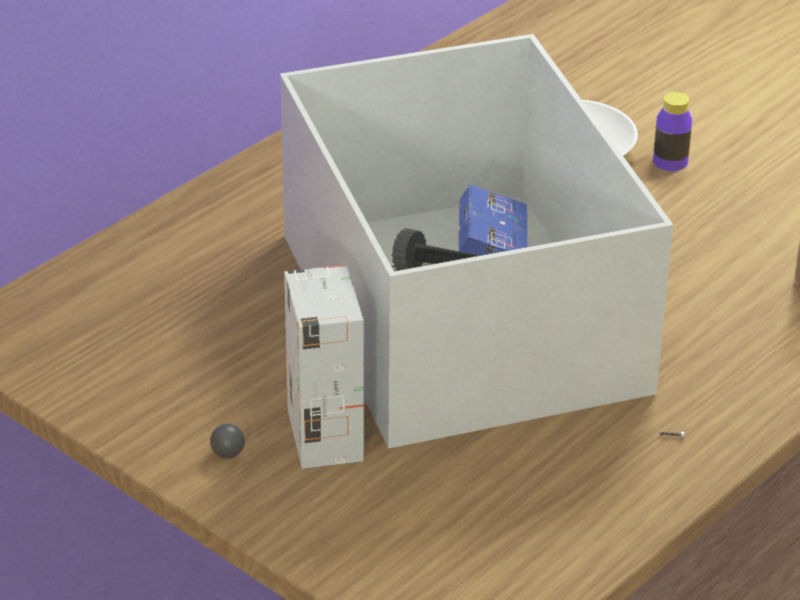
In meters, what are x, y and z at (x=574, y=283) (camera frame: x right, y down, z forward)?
(0.176, -0.017, 2.281)

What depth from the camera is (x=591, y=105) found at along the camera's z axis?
2.83 meters

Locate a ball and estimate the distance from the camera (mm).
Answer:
[227, 441], 2293 mm

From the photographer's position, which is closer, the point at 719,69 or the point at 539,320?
the point at 539,320

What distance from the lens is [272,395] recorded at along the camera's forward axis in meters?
2.40

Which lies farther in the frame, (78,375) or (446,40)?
(446,40)

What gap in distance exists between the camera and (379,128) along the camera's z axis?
2.58 m

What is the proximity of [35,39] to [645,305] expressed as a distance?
71.4 cm

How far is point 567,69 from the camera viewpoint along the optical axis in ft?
9.67

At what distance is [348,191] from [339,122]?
258 millimetres

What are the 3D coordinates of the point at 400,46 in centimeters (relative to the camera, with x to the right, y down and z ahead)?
(0.1, -33.1, 294.4)

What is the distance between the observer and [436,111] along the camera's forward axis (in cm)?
259.4

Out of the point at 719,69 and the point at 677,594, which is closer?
the point at 719,69

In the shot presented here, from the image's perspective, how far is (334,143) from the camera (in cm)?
257.5

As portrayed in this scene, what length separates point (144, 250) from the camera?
2.61m

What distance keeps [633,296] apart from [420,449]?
27.0 cm

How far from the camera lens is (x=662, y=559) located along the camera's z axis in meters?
2.22

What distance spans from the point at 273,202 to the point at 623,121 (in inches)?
17.87
